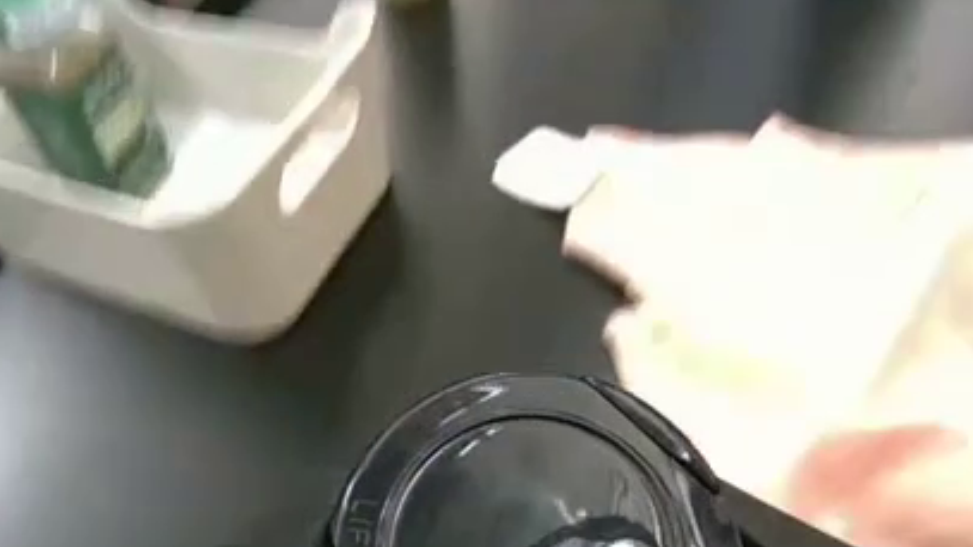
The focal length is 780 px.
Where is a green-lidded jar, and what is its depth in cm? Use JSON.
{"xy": [63, 75], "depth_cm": 32.5}
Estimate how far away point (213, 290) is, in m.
0.301
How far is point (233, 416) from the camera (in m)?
0.312
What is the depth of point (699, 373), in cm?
28.3
